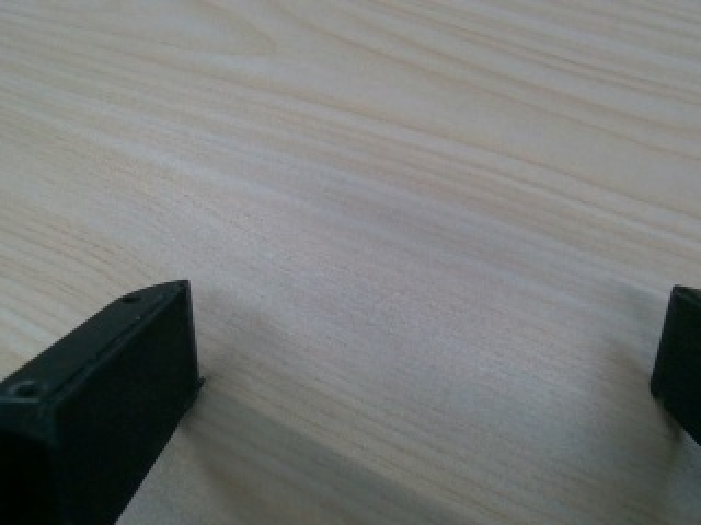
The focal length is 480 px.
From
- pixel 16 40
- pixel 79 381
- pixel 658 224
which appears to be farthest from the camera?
pixel 16 40

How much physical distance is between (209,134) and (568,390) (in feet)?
0.361

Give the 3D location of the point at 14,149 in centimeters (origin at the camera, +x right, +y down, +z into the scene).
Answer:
(-9.0, -3.0, 13.2)

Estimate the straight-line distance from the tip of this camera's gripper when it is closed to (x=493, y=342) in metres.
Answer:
0.022

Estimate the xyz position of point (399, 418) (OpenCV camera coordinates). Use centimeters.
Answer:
(1.0, 3.2, 9.7)

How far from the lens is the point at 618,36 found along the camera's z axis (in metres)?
0.142

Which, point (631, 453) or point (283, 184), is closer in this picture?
point (631, 453)

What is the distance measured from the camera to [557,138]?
12.6cm

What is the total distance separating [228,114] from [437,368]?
0.089 m

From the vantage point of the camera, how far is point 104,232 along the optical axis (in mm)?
119

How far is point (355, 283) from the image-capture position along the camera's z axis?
0.111 m

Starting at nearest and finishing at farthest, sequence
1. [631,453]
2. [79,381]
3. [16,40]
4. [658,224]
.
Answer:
1. [79,381]
2. [631,453]
3. [658,224]
4. [16,40]

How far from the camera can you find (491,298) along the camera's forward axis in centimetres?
10.8

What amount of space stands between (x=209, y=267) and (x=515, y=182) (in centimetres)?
7.9

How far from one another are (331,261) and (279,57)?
0.231 ft

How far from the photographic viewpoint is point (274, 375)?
102 millimetres

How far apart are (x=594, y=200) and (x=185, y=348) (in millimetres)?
101

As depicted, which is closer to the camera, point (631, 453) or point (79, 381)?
point (79, 381)

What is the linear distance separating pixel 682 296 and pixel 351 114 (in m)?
0.092

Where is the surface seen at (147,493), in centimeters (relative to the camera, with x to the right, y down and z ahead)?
(-3.9, 4.4, 9.3)

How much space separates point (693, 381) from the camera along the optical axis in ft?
0.245

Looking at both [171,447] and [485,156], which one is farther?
[485,156]

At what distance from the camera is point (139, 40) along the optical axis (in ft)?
0.490

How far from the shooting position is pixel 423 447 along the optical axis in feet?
0.310

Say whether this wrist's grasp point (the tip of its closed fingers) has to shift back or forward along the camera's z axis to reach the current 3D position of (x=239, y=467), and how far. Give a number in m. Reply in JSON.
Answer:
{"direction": "back", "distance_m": 0.017}

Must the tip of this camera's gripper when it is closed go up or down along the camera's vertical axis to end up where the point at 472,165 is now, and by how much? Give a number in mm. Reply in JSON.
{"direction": "up", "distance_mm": 32}

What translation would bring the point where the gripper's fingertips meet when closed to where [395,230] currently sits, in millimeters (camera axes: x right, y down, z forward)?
(-4, -14, 4)
